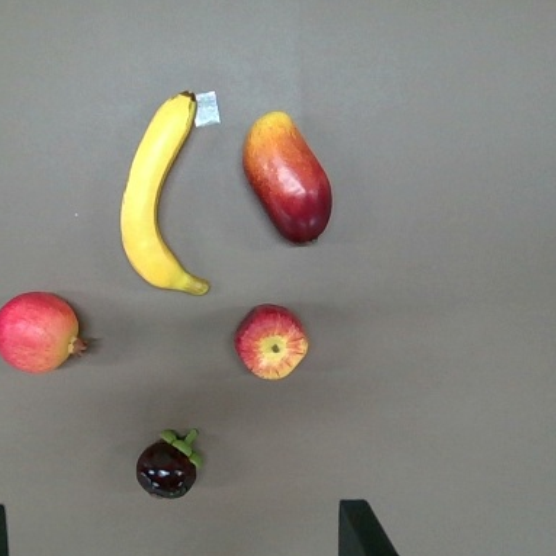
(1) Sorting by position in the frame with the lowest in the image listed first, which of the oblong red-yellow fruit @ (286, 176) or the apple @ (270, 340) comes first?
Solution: The apple.
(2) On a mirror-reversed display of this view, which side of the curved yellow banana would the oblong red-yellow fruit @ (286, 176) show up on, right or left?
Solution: Left.
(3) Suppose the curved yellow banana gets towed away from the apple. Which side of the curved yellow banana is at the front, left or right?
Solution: Left.
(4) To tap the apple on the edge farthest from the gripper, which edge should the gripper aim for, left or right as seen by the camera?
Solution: Right.
